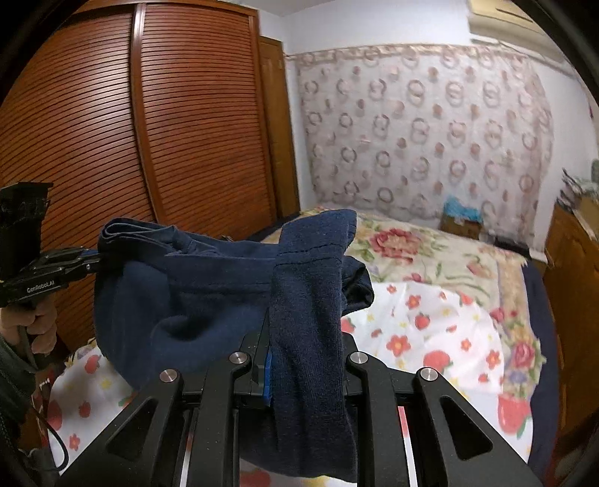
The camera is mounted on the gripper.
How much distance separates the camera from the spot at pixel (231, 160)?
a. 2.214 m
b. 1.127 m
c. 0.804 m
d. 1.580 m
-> b.
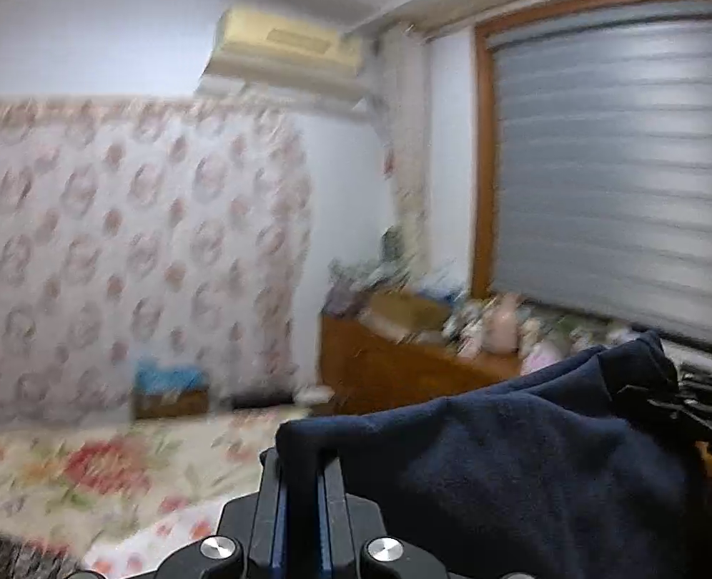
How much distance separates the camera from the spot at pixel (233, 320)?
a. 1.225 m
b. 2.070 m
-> b.
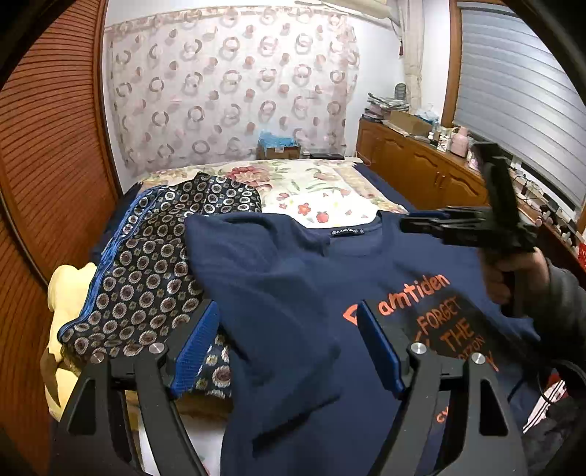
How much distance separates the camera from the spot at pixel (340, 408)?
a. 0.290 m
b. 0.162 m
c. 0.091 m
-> b.
